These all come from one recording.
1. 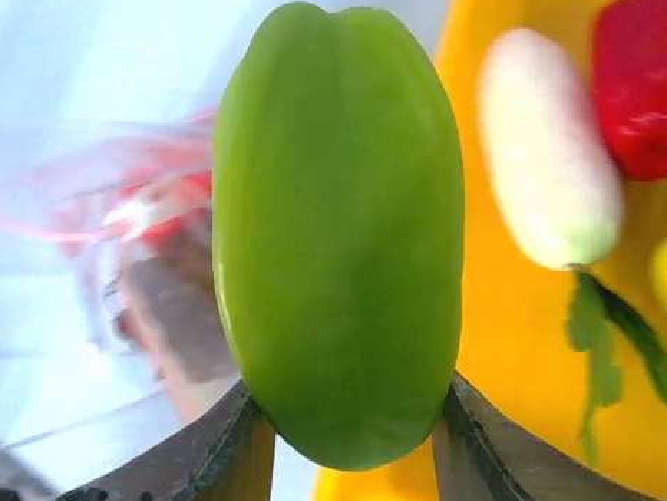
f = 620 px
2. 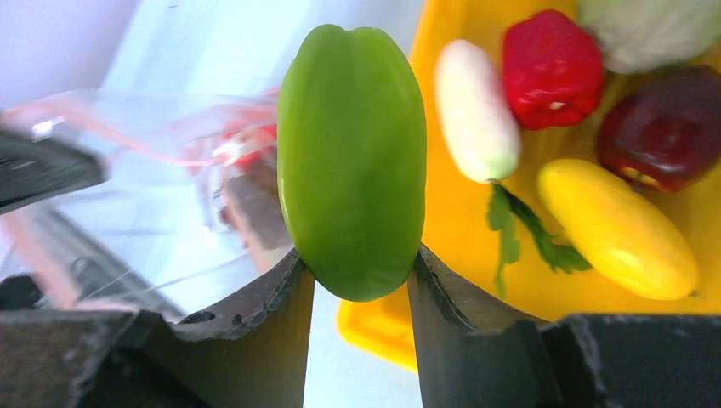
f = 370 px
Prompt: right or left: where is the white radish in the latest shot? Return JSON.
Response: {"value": "right"}

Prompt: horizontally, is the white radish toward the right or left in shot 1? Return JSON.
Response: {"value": "right"}

